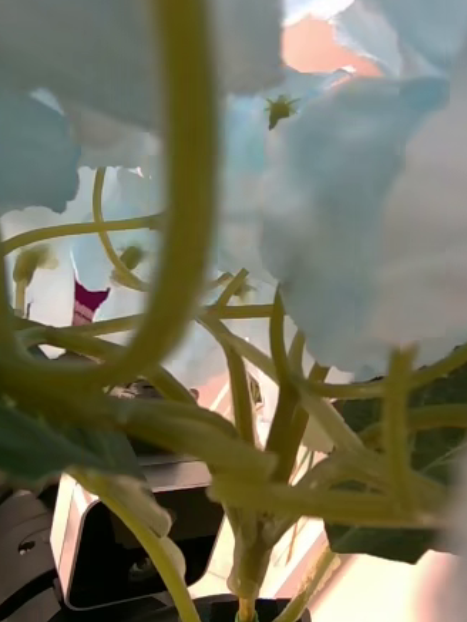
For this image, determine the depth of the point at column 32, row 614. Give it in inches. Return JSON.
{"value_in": 7.0}

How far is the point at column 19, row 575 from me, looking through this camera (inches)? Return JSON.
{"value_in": 7.7}

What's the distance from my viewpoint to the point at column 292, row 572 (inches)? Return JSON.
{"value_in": 22.2}

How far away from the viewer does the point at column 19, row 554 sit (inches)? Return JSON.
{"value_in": 8.1}

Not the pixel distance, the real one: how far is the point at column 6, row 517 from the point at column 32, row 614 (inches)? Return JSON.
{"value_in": 2.4}

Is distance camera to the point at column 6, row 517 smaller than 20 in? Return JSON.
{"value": true}

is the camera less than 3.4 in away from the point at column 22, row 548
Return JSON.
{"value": false}

